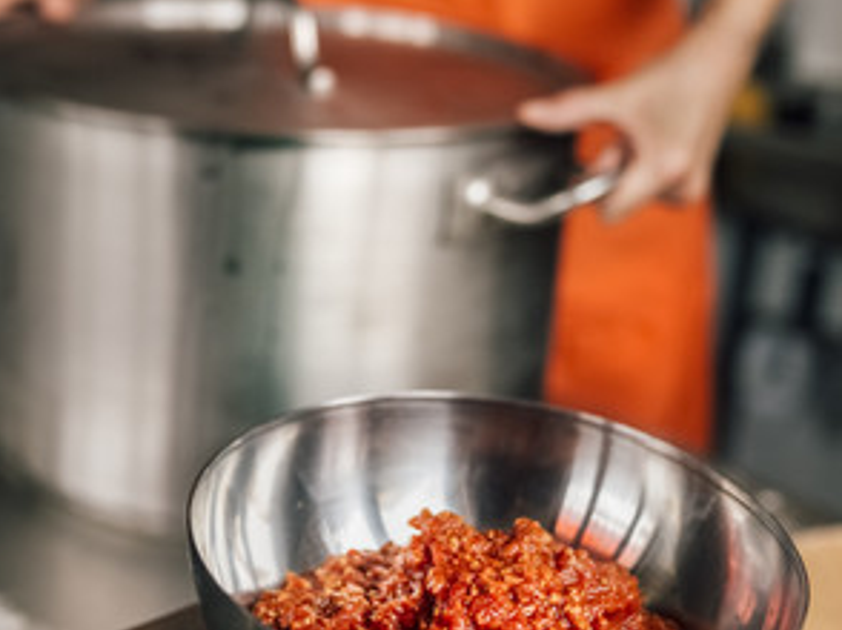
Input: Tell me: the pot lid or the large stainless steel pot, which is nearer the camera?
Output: the large stainless steel pot
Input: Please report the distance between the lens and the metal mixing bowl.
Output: approximately 1040 mm
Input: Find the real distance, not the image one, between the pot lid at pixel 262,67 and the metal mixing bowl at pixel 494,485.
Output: approximately 387 mm
